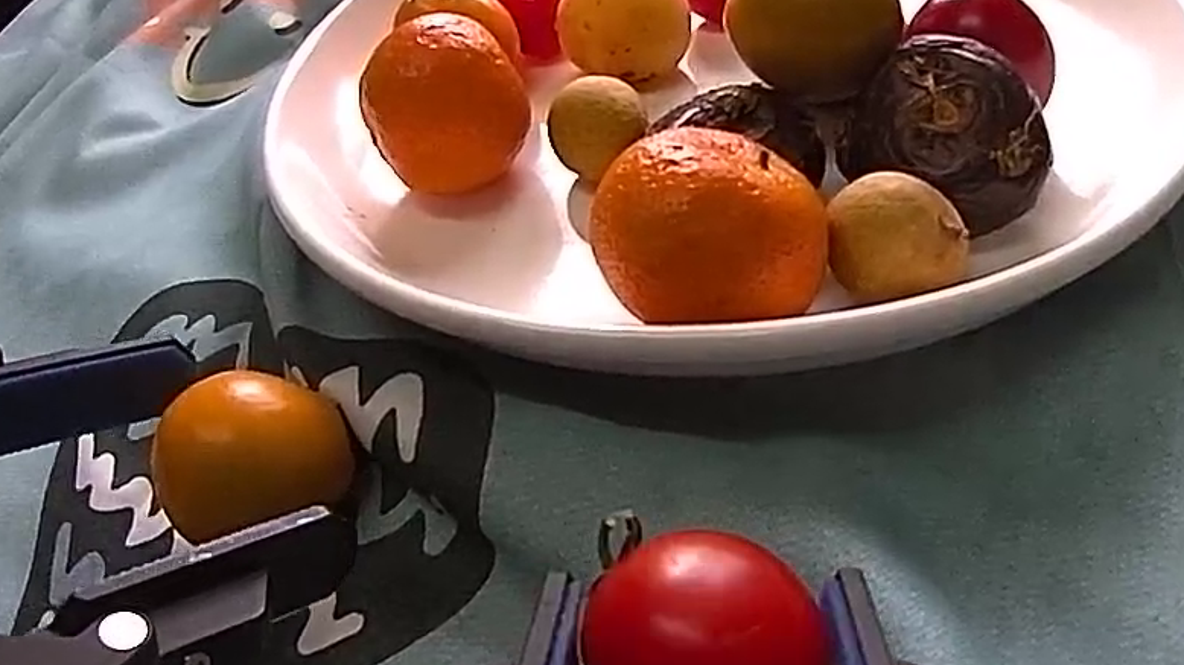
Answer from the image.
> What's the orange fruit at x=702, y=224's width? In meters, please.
Around 0.042 meters
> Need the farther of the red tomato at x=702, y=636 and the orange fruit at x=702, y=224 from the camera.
The orange fruit
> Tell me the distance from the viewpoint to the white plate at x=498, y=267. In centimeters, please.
Around 21.1 centimeters
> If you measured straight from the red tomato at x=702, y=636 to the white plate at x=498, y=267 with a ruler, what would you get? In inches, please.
Around 5.0 inches
